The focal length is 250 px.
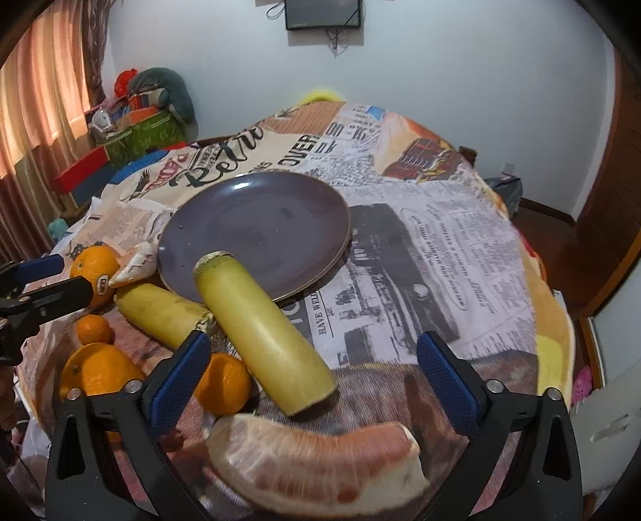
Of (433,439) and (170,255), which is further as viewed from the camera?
(170,255)

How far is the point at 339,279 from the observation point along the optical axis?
193 millimetres

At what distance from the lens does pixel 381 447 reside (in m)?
0.100

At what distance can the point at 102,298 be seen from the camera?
0.170m

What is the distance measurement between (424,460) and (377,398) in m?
0.054

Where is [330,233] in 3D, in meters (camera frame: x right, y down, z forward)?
(0.015, -0.029, 0.221)

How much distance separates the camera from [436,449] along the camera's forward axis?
106 millimetres

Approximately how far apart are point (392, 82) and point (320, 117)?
3.110 feet

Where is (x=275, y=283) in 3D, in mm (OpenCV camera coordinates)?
(-30, 14, 194)

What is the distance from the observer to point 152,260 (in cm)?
17.9

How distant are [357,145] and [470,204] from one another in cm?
26.4

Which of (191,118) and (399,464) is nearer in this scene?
(399,464)

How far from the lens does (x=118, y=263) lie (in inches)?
7.64

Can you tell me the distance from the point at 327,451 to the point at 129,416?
0.094 m

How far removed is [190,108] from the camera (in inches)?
49.08

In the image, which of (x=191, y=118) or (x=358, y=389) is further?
(x=191, y=118)

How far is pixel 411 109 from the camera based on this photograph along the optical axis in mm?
1126
